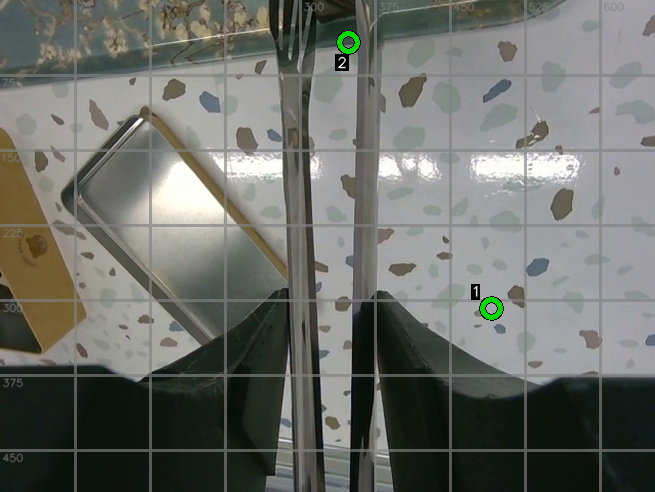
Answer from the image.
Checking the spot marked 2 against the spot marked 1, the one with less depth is the spot marked 2.
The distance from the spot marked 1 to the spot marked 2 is 19.9 centimeters.
